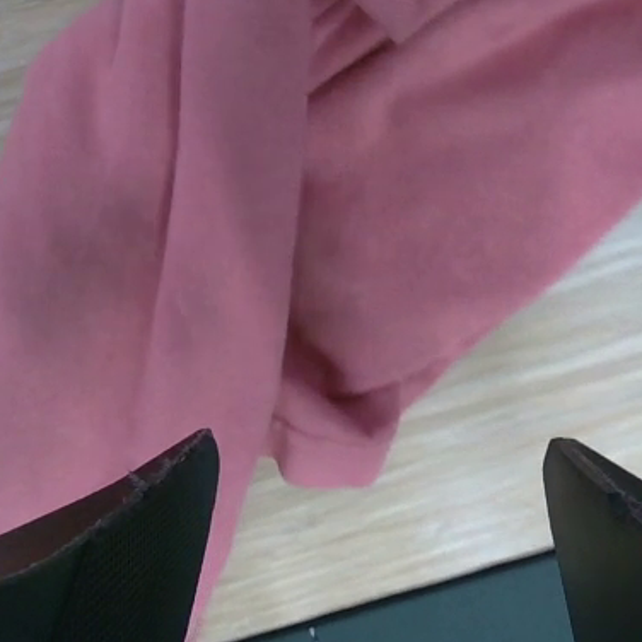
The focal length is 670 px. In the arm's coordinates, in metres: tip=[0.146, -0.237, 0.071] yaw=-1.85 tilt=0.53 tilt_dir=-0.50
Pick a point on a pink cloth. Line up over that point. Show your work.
Pink cloth: pixel (287, 176)
Going straight down, the gripper lands at: (366, 378)
Offset right in the image ≈ -0.019 m
Offset up in the image ≈ 0.056 m
Image right, in the arm's axes = (cos(yaw), sin(yaw)) = (cos(-1.85), sin(-1.85)) = (-0.276, -0.961)
Image up, in the arm's axes = (-sin(yaw), cos(yaw)) = (0.961, -0.276)
Move = offset right × image right + offset up × image up = -0.019 × (-0.276, -0.961) + 0.056 × (0.961, -0.276) = (0.059, 0.003) m
New position = tip + move = (0.146, -0.237) + (0.059, 0.003) = (0.205, -0.234) m
Length of the move = √(0.059² + 0.003²) = 0.059 m
Lined up before the move (within 0.02 m)? 0.059 ≥ 0.02, so no
